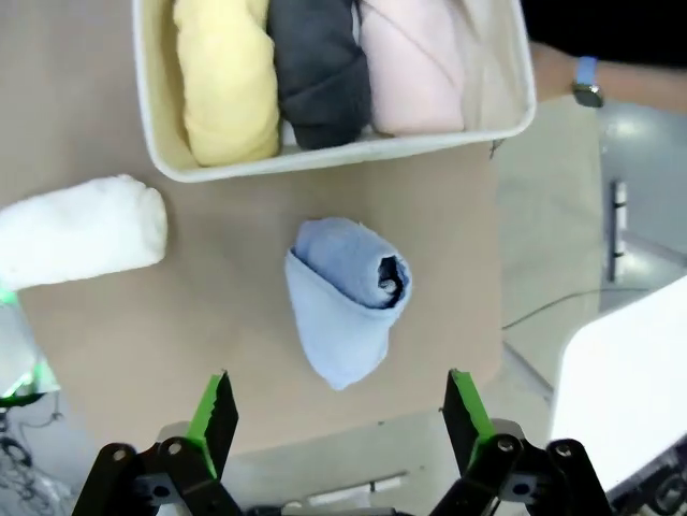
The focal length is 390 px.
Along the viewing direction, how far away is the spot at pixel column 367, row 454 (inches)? 67.2 in
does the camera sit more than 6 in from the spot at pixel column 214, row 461 No
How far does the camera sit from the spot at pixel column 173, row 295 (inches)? 15.7 in
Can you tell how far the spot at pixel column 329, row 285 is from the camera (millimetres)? 281 mm
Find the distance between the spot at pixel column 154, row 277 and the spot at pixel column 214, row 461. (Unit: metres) 0.332 m
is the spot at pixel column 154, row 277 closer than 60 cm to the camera Yes
